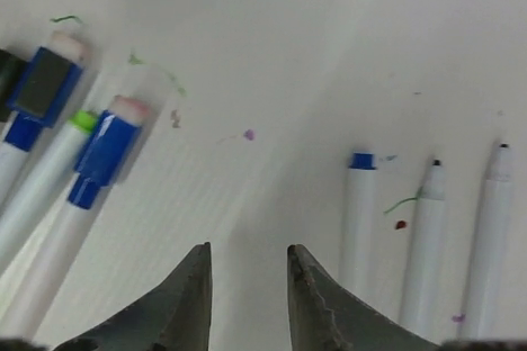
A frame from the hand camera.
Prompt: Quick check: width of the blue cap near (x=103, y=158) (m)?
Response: About 0.013 metres.

